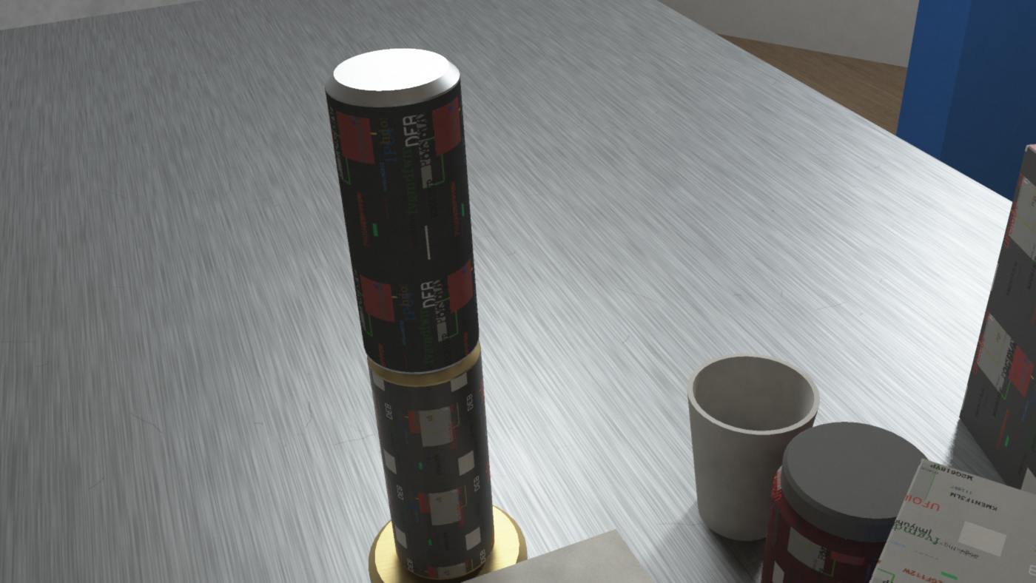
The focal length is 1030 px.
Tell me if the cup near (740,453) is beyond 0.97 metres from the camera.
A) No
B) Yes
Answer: A
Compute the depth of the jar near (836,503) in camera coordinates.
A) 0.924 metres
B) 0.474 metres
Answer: B
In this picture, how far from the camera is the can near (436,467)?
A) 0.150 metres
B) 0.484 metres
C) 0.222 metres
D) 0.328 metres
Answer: B
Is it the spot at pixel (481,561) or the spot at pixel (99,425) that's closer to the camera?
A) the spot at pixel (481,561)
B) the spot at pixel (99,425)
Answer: A
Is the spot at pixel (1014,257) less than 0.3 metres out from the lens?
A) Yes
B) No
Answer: B
